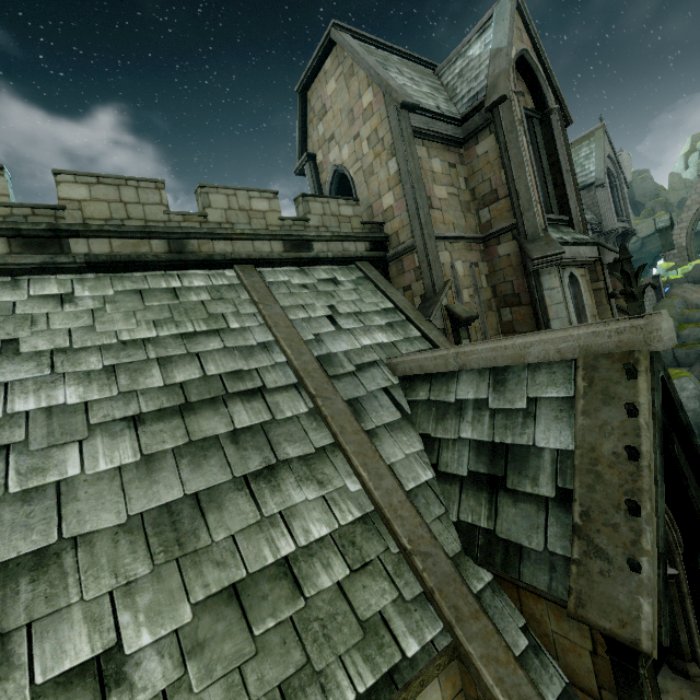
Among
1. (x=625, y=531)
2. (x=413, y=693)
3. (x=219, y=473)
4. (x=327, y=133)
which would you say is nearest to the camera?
(x=625, y=531)

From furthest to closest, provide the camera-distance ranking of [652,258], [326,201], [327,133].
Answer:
[652,258]
[327,133]
[326,201]

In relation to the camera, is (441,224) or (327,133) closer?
(441,224)

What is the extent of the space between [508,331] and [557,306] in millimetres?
2007

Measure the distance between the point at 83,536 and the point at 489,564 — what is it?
546 cm

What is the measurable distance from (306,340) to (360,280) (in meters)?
3.81

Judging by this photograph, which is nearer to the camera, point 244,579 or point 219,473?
point 244,579

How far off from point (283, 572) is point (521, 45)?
1681cm

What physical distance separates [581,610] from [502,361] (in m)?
3.33

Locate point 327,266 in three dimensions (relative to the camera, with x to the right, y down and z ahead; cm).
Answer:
(-72, -269, 1126)

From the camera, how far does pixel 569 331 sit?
16.4 feet

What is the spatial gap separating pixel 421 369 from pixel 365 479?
2678 mm

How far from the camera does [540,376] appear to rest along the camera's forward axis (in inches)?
209

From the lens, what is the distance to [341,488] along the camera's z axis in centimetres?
575

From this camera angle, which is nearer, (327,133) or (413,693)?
(413,693)

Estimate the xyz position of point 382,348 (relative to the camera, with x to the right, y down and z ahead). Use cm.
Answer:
(82, -4, 886)

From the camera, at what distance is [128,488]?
4863mm

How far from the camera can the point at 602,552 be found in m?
3.97

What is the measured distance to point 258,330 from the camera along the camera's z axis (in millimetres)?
8039

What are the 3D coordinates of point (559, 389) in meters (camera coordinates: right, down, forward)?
(3.00, 0.57, 5.02)

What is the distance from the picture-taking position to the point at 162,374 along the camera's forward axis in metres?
6.41

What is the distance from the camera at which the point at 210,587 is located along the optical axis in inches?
169

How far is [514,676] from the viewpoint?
435 cm
